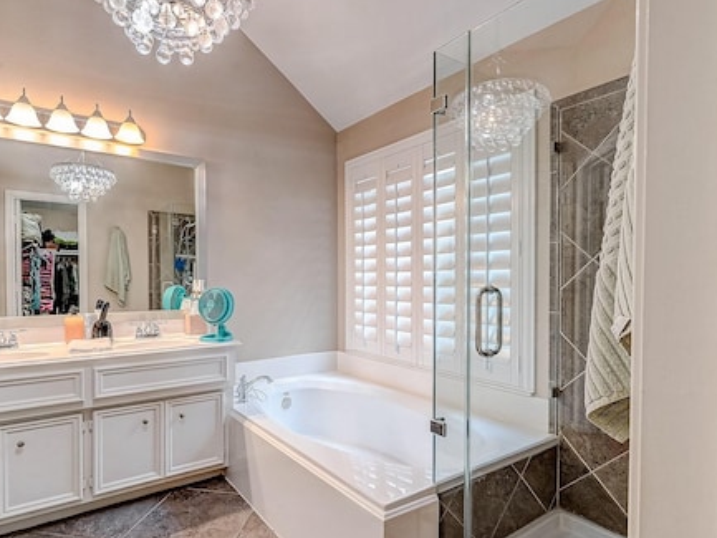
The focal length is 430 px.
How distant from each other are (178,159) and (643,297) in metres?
2.82

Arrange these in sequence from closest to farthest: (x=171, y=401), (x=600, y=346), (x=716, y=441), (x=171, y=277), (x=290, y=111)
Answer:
(x=716, y=441) → (x=600, y=346) → (x=171, y=401) → (x=171, y=277) → (x=290, y=111)

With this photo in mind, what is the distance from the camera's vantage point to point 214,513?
7.00 ft

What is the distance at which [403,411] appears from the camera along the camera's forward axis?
2.62m

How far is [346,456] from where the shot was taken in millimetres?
1866

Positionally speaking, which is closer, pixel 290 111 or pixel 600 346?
pixel 600 346

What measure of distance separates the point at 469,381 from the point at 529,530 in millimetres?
737

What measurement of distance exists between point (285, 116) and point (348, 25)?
809 mm

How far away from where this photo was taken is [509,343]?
92.1 inches

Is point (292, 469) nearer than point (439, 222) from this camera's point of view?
Yes

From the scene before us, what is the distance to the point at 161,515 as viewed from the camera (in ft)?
6.86

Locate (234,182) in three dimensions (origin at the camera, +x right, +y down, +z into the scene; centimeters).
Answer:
(-90, -61, 298)

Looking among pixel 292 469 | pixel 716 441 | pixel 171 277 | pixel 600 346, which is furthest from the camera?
pixel 171 277

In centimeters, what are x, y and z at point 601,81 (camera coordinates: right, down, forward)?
(112, -87, 217)

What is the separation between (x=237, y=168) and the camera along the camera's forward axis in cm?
300

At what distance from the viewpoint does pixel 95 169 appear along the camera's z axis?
96.4 inches

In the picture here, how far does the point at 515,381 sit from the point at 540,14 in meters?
1.80

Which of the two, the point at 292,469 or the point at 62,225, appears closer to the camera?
the point at 292,469

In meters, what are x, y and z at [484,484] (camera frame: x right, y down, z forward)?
(0.54, 0.94, 1.90)

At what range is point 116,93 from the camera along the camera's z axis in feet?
8.32

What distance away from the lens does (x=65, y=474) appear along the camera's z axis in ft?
6.38

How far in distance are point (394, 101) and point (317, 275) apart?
138 centimetres

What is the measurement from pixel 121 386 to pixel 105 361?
0.52ft
